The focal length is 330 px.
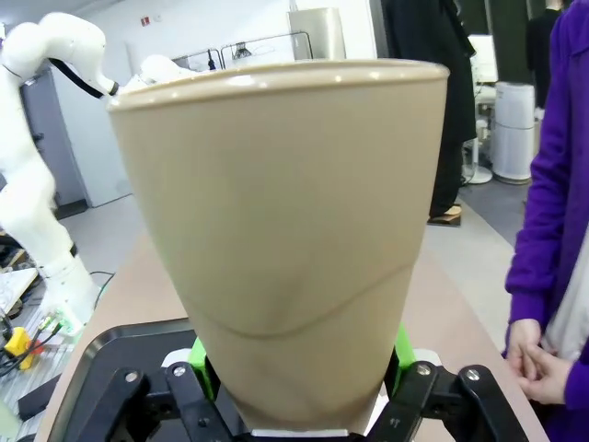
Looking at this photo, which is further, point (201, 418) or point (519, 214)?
point (519, 214)

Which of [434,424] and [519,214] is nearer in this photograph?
[434,424]

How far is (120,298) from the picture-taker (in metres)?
0.523

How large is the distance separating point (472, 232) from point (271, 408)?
2.195m

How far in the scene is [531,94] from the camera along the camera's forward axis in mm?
2008

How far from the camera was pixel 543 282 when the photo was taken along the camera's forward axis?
37.0cm

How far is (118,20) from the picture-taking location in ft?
9.558

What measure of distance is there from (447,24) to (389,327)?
1.988 meters

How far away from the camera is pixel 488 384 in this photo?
0.083 metres

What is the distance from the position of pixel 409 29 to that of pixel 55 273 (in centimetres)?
199.7

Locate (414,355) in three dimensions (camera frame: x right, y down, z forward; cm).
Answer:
(4.0, 4.5, 10.7)

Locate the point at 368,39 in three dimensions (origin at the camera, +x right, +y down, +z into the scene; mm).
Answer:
(814, -2250, 3461)

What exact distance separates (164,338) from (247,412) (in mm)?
360

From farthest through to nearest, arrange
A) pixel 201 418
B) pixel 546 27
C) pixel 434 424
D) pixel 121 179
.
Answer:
pixel 121 179 → pixel 546 27 → pixel 434 424 → pixel 201 418

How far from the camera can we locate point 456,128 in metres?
1.729

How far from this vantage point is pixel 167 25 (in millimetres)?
3068

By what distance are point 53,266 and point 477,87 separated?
3.207 meters

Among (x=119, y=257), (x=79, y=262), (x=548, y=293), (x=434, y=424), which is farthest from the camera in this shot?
(x=119, y=257)

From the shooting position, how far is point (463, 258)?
5.853 feet

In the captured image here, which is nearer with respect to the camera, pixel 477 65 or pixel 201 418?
pixel 201 418

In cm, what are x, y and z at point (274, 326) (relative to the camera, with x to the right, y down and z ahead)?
(-0.6, 2.3, 7.6)

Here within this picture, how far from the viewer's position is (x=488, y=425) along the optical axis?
6.9 centimetres
